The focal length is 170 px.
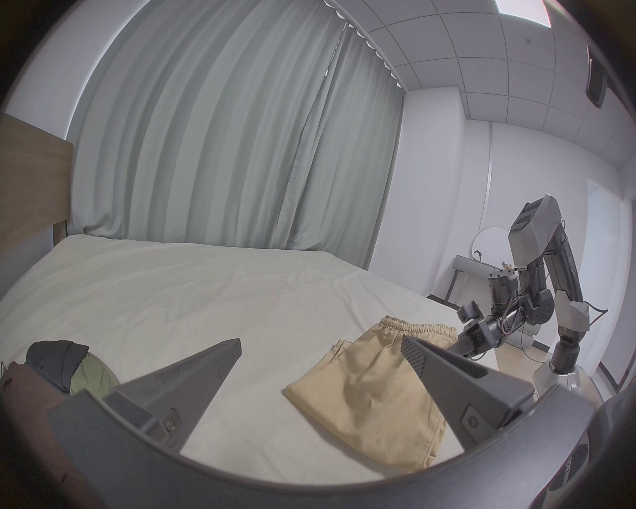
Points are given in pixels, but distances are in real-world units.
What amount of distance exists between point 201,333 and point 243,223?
92.5 cm

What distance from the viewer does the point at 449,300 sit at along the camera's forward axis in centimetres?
201.9

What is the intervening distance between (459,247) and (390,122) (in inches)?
72.55

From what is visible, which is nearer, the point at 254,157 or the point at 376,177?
the point at 254,157

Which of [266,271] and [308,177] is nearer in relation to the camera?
[266,271]

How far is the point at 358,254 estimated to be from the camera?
2051mm

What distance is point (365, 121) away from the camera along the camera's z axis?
57.29 inches

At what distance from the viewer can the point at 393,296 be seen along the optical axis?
884 millimetres

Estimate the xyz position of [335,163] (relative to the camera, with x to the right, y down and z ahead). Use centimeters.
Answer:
(15.6, -81.3, 141.0)

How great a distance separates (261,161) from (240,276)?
0.81m

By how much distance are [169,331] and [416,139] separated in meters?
2.75

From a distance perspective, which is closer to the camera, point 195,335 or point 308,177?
point 195,335

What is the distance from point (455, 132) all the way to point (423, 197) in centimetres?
100.7

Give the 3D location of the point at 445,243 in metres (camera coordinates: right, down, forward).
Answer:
(1.633, -0.154, 1.896)

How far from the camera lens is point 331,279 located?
0.93 meters

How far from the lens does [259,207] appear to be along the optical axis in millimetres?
1161

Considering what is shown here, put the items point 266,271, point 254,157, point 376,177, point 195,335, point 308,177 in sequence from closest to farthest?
1. point 195,335
2. point 266,271
3. point 254,157
4. point 308,177
5. point 376,177

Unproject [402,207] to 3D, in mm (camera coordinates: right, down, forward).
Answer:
(1056, -593, 1960)

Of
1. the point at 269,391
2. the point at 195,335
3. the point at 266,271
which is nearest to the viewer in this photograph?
the point at 269,391

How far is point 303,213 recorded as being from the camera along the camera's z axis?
4.608 ft

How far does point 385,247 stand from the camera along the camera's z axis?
2.11 m

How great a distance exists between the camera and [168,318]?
1.036ft

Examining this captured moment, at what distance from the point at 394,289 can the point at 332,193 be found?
0.98m
